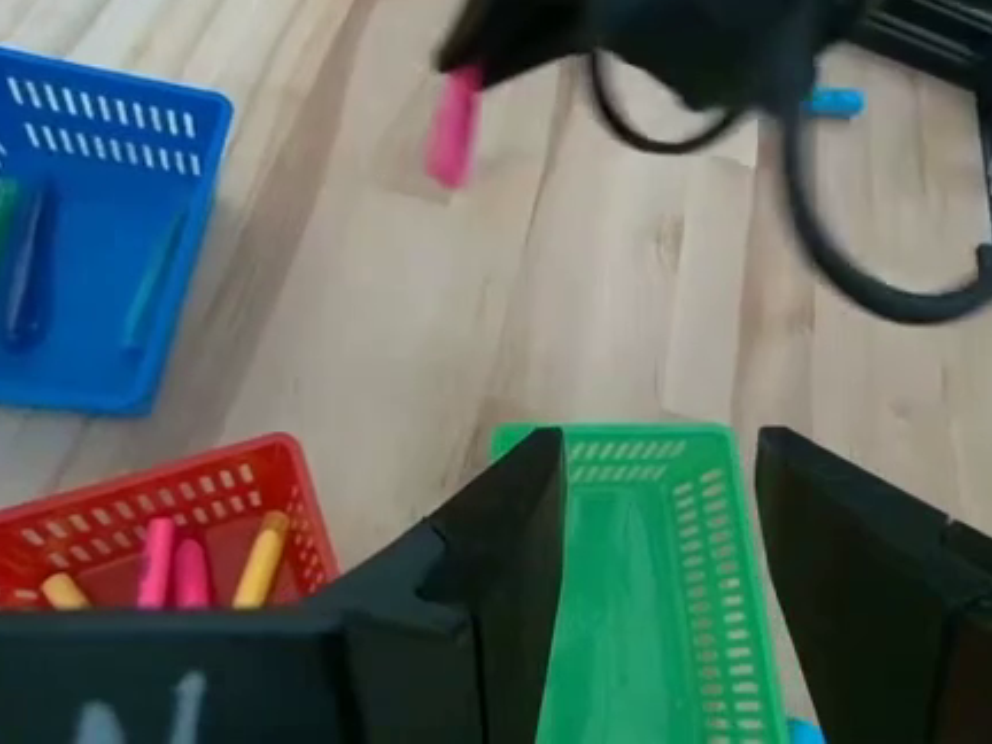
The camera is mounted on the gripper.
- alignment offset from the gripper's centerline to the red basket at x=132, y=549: Left: 19.8 centimetres / down: 12.6 centimetres
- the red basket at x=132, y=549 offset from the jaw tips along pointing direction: 15.1 centimetres
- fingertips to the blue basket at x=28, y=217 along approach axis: 23.9 centimetres
